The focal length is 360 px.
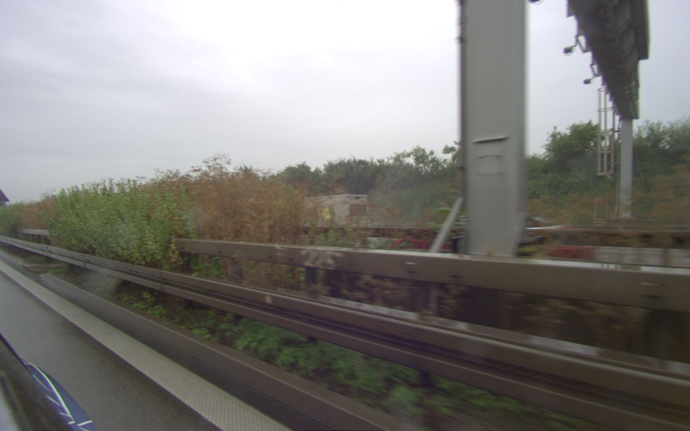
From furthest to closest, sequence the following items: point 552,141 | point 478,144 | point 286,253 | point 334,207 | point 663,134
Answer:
1. point 552,141
2. point 663,134
3. point 286,253
4. point 334,207
5. point 478,144

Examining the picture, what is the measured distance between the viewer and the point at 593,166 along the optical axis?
2366 centimetres

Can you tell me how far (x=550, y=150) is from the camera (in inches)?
982

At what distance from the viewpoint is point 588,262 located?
1.89 m

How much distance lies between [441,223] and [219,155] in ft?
13.8

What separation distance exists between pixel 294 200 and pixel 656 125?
86.5 feet

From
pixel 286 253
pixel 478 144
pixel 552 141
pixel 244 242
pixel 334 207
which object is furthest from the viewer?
pixel 552 141

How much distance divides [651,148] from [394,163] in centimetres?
1807

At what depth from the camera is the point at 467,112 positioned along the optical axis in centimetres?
370

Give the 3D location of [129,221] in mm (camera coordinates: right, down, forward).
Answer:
(-3222, 102, 5508)

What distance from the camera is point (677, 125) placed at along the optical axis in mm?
21661

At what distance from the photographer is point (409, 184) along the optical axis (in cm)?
3238

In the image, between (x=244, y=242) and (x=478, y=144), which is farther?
(x=244, y=242)

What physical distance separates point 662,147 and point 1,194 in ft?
139

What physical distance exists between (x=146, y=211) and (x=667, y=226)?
279 inches

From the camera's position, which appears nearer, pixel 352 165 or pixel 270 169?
pixel 270 169

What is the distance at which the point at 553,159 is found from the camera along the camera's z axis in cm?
2601

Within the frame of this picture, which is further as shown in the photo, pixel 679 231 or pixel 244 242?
pixel 244 242

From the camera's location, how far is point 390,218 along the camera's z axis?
18.2 ft

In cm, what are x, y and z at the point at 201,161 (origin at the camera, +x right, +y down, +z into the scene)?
(-226, -84, 587)

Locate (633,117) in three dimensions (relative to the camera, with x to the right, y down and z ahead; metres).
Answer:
(15.23, -4.89, 18.58)

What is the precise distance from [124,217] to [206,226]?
1.24 m

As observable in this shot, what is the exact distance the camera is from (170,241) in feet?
17.0
